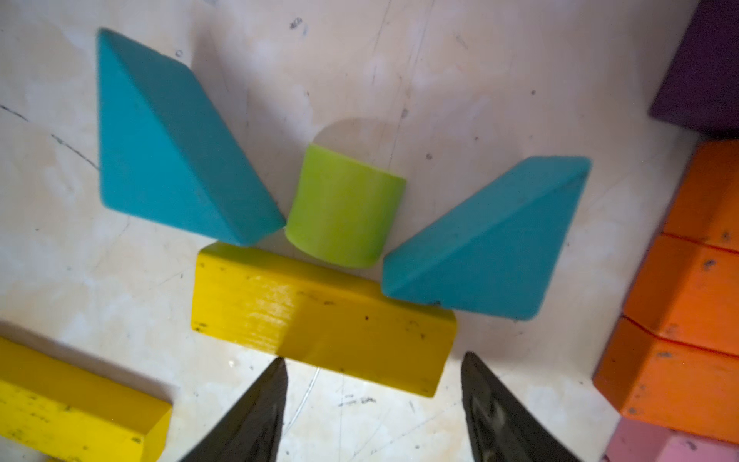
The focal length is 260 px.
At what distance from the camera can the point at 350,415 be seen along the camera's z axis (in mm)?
114

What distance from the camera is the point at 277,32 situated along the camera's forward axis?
85 mm

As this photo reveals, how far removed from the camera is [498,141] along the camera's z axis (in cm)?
8.8

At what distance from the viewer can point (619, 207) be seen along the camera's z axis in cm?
9.0

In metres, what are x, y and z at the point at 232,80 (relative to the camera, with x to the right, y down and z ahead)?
(-0.048, -0.047, 0.089)

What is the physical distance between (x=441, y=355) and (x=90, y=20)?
16.0 cm

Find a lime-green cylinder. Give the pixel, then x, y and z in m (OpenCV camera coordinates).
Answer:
(343, 208), at (-0.008, -0.006, 0.080)

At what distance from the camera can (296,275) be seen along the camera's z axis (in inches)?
3.43

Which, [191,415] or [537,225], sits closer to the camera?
[537,225]

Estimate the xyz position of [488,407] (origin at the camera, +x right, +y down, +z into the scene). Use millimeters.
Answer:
(37, 53, 82)

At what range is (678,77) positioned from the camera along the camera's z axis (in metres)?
0.076

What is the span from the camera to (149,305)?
0.109 meters

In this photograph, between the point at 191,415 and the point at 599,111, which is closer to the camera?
the point at 599,111

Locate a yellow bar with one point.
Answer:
(320, 316)

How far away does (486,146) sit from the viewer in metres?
0.088

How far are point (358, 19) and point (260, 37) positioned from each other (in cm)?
3.3

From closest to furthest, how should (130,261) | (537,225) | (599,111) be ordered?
(537,225) → (599,111) → (130,261)

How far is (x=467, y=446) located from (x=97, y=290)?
17.0 cm

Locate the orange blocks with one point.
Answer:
[688,288]

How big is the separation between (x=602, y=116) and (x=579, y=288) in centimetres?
5.6
